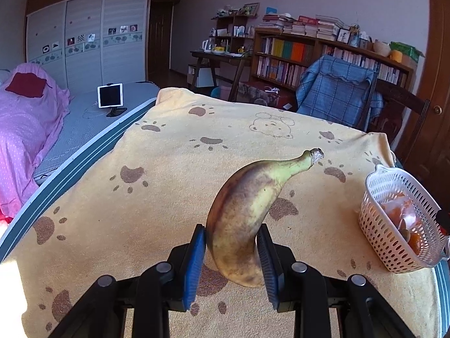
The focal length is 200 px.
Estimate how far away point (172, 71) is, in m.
4.511
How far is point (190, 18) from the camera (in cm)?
320.7
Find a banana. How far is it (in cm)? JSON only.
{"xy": [241, 206], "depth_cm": 11.1}
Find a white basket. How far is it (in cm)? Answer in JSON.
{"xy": [385, 182], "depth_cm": 25.7}
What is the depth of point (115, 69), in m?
2.683
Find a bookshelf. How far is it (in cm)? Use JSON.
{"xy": [273, 71], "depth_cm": 180.4}
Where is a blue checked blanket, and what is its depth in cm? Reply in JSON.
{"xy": [333, 88], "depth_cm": 114.6}
